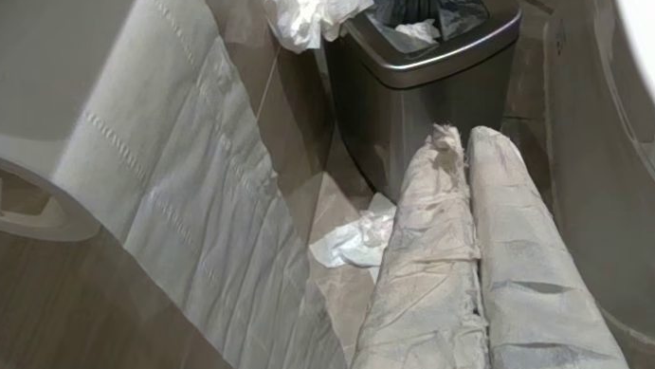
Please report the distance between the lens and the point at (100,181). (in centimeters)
20.7 cm

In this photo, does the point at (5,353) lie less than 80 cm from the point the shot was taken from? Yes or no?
Yes

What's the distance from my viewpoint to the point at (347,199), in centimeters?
88.0 cm

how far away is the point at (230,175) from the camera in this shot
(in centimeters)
30.3 cm

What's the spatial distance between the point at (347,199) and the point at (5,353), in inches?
23.5 in

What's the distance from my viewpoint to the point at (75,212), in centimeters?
20.6 cm

